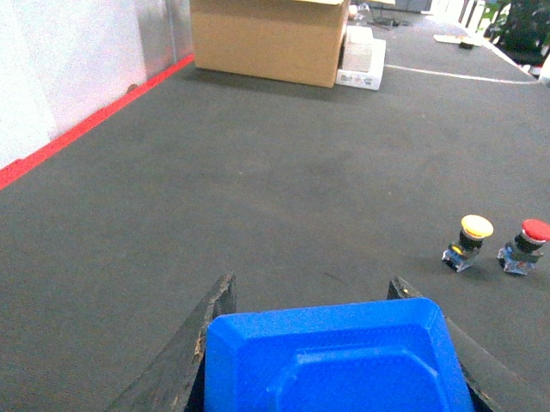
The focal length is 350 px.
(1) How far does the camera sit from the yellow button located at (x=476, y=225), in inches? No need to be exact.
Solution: 18 in.
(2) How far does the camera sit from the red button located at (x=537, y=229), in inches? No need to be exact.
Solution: 18 in.
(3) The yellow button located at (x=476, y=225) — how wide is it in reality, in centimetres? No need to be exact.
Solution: 4 cm.
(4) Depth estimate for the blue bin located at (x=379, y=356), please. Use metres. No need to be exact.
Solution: 0.06 m.
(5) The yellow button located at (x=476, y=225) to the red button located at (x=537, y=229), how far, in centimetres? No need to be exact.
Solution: 8 cm.
